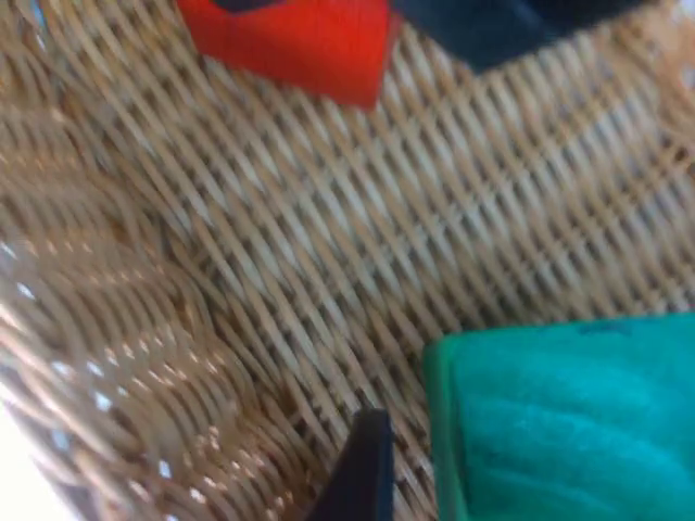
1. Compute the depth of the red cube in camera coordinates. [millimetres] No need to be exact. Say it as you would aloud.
One hundred forty-nine millimetres.
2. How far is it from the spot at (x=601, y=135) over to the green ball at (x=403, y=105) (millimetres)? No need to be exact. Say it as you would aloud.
Green ball not visible.
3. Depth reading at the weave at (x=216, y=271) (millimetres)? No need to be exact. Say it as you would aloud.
One hundred seventy-four millimetres.
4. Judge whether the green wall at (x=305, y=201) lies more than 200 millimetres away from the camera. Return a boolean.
Not in frame.
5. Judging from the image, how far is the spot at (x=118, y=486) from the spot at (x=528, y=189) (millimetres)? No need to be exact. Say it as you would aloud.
One hundred twenty millimetres.
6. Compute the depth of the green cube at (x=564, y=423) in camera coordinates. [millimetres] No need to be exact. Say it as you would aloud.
One hundred nineteen millimetres.
